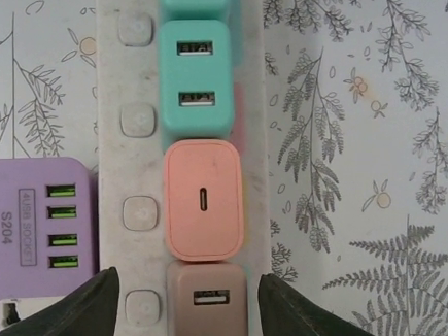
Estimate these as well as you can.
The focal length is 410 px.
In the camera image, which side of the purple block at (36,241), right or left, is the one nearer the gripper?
Right

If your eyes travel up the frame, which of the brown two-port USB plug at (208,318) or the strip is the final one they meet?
The strip

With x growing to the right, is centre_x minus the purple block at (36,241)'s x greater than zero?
Yes

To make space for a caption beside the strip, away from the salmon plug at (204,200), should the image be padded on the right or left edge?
Left

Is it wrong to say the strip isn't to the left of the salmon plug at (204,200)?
Yes

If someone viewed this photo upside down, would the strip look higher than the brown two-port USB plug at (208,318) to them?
No

